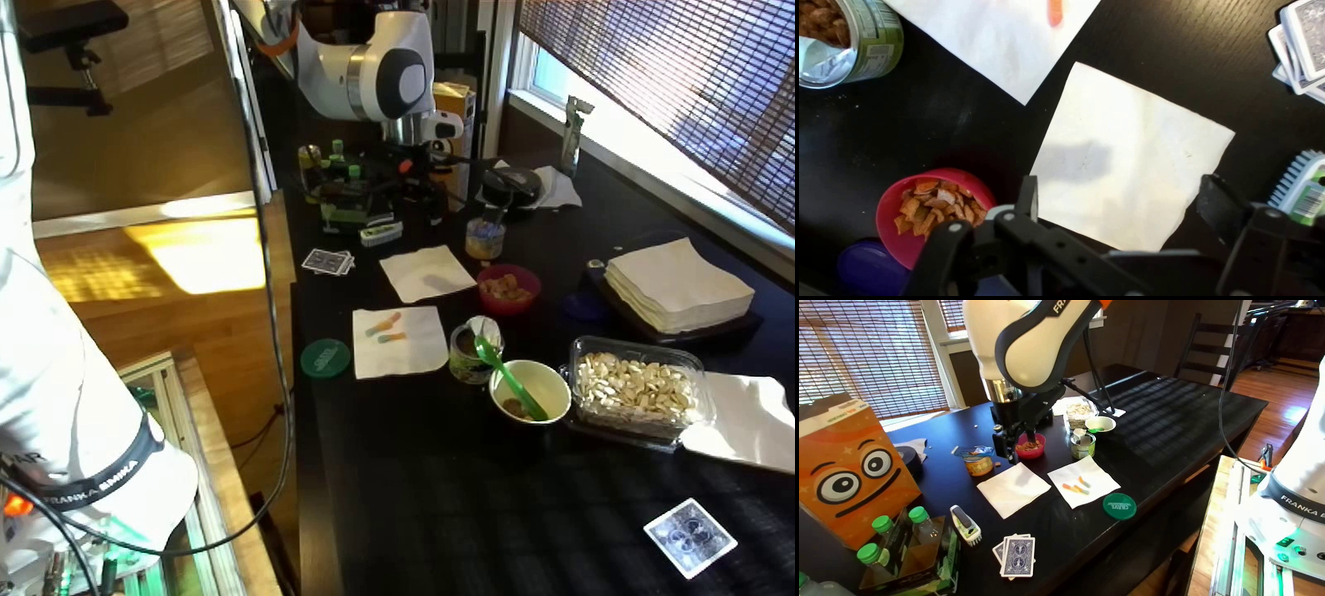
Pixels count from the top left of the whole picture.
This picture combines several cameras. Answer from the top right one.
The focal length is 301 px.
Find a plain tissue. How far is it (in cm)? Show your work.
Location: (1131, 160)
Edge pixels: (1094, 239), (1156, 95)
Span in the image = √((1156 − 1094)² + (239 − 95)²) = 157 px
Actual span ≈ 17.1 cm
Distance from the camera = focal length × actual span ÷ span in the image = 301 × 17.1 ÷ 157 = 32.8 cm
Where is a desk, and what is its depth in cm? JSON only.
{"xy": [1177, 52], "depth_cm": 26.5}
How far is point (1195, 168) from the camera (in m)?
0.302
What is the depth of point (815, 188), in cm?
34.8
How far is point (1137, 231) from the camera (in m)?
0.333
